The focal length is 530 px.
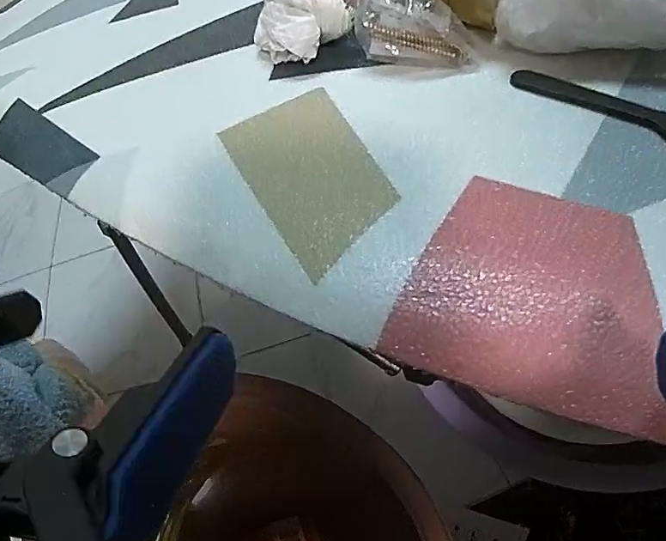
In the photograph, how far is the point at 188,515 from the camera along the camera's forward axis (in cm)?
41.0

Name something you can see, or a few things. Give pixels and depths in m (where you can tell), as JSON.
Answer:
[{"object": "clear crinkly bag", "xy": [405, 22]}, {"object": "table", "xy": [311, 185], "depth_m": 0.183}, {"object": "crumpled white wad", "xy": [302, 14], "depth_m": 0.216}, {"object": "black plastic spork", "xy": [637, 112], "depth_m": 0.173}]

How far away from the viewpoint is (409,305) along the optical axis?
5.88 inches

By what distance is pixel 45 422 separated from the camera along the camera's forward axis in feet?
1.557

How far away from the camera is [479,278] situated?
0.147m

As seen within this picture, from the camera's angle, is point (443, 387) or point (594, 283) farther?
point (443, 387)

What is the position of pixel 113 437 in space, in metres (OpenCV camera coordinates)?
(-0.038, 0.029, 0.082)

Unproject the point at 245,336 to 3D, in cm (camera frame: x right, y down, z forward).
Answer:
(-12.8, 9.6, 75.5)

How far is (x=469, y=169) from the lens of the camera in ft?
0.570

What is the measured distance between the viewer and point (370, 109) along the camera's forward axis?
0.676 feet

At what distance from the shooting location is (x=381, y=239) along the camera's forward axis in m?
0.162

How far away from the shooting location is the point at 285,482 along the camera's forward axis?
0.419 metres

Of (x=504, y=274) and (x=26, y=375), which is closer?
(x=504, y=274)

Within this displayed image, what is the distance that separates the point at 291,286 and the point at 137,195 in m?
0.083

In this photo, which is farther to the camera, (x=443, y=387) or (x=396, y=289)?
(x=443, y=387)

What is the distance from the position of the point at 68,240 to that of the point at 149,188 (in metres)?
0.865

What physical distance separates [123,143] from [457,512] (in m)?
0.457

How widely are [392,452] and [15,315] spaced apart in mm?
197
